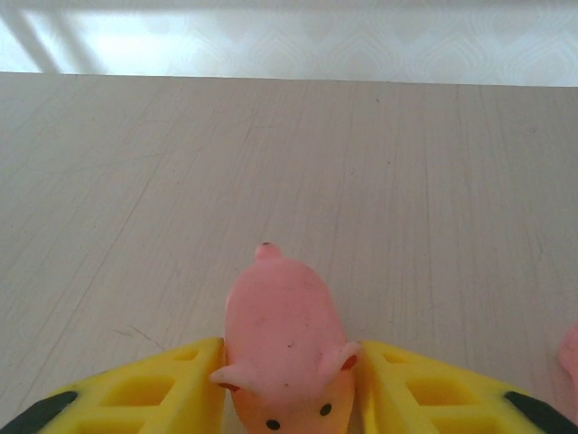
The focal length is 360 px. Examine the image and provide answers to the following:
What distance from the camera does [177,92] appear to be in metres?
0.19

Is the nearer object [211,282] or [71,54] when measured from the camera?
[211,282]

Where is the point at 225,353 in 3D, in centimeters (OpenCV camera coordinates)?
(-1.6, 3.3, 8.7)

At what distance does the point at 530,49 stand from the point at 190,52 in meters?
0.25

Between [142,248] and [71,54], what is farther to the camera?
[71,54]

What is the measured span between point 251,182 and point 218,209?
0.02m

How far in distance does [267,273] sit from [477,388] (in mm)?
50

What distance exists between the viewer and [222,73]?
0.30 meters

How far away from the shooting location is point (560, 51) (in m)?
0.23

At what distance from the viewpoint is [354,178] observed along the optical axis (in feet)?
0.46

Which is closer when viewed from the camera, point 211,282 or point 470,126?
point 211,282

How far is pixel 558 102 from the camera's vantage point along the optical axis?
15.3 centimetres

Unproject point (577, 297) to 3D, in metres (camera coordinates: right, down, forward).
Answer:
(0.084, 0.023, 0.102)

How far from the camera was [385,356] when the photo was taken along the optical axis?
0.08 metres

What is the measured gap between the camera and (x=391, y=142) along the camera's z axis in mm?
149

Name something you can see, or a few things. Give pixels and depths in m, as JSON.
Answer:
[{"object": "rounded pink plastic pig", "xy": [285, 316], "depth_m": 0.079}]

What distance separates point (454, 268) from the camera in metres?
0.11

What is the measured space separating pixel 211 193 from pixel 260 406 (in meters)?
0.09
